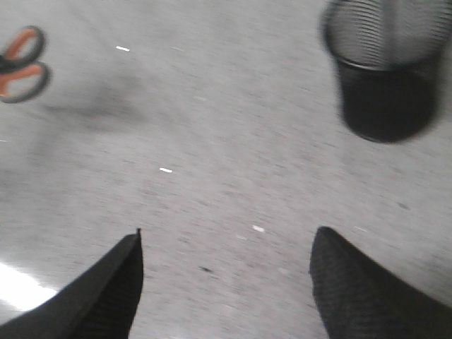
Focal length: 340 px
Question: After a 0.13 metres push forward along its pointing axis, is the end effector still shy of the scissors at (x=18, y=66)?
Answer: yes

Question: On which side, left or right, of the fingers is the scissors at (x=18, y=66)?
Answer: The answer is left.

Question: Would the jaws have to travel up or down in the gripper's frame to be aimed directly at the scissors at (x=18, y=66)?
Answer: You'd move up.

